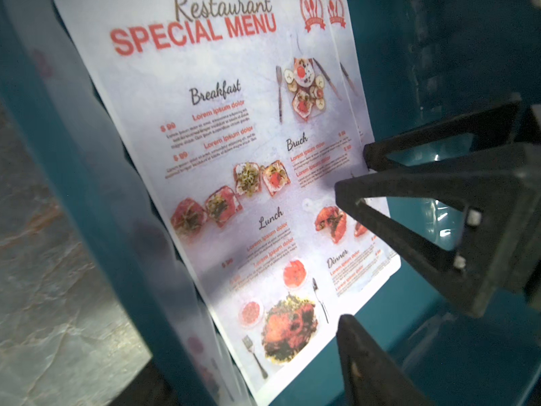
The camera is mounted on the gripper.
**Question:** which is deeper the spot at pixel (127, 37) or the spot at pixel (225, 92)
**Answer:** Between the spot at pixel (127, 37) and the spot at pixel (225, 92), the more distant from the lens is the spot at pixel (225, 92).

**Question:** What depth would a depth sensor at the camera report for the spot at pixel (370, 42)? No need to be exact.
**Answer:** The spot at pixel (370, 42) has a depth from the camera of 16cm.

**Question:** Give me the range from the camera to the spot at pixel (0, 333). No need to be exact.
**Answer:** Along the camera's viewing axis, the spot at pixel (0, 333) is 10cm out.

